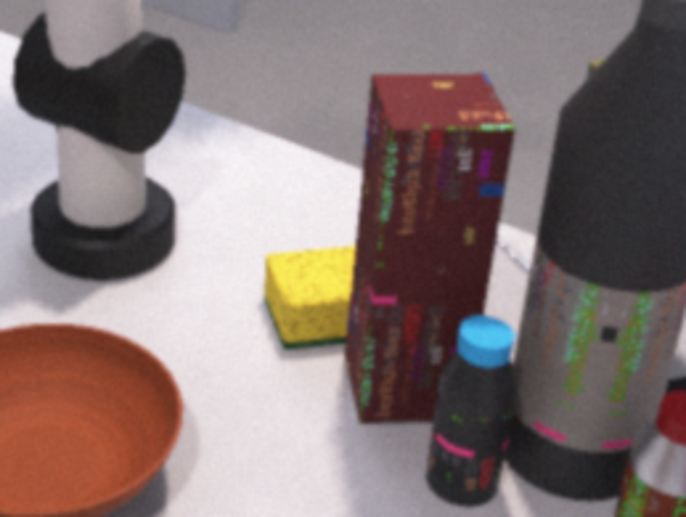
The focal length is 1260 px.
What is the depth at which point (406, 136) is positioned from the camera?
709 millimetres

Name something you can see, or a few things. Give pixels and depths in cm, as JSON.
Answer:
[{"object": "bowl", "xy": [49, 422], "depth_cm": 79.5}]

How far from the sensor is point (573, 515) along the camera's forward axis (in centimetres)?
78.1

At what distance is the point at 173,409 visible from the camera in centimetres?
76.3

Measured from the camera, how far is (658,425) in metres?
0.715

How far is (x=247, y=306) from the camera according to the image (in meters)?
0.921

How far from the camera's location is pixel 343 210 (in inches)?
40.84

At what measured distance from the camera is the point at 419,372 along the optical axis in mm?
809
